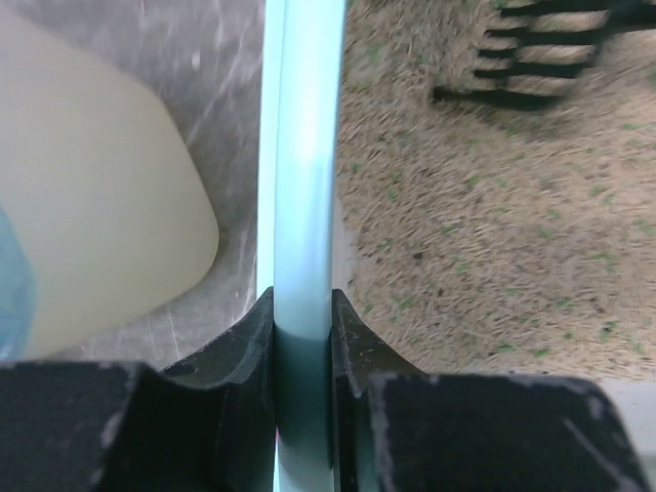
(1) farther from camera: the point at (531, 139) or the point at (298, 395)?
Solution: point at (531, 139)
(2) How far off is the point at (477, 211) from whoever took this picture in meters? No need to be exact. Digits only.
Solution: 0.26
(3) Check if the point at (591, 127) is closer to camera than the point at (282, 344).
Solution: No
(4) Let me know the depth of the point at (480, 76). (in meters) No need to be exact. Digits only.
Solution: 0.25
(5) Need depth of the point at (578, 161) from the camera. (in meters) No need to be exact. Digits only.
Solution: 0.24
